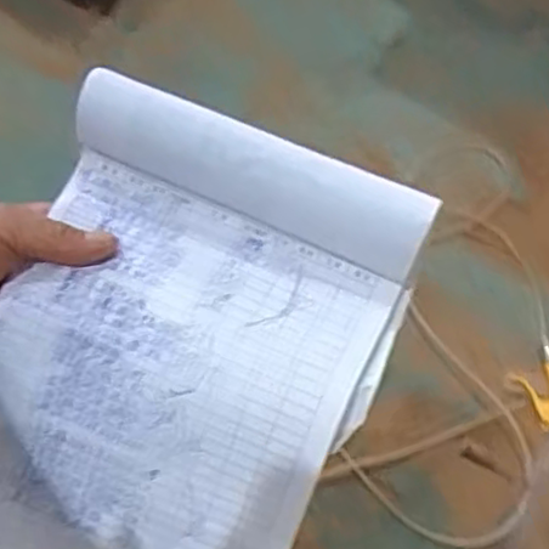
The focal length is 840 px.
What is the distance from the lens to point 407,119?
5.905ft

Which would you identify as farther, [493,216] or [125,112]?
[493,216]

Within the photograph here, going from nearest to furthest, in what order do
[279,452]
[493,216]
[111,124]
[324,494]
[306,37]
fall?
[279,452], [111,124], [324,494], [493,216], [306,37]

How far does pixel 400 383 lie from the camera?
146.3 centimetres

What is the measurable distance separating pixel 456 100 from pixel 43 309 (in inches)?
57.57

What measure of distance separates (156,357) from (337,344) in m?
0.103

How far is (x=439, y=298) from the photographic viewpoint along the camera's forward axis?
1569 mm

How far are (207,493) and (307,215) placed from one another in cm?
17.2

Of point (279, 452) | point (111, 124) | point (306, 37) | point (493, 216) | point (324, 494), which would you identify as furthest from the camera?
point (306, 37)

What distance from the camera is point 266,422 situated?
0.466 meters

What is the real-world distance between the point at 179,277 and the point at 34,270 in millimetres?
84

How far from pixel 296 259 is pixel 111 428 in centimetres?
14.6

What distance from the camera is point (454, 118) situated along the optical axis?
1.787 m

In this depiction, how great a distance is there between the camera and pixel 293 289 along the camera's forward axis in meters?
0.492

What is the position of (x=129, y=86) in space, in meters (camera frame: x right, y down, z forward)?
(-0.084, -0.109, 0.501)

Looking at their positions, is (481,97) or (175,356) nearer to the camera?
(175,356)

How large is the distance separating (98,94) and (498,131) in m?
1.394

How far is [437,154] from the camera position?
1.753 metres

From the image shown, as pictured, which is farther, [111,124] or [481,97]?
[481,97]

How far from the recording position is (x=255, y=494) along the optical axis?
475 millimetres

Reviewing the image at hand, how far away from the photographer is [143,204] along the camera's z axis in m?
0.521

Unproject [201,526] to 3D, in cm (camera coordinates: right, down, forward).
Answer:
(-4.3, 14.7, 48.8)

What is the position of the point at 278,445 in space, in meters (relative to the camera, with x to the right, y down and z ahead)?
(0.002, 0.095, 0.465)
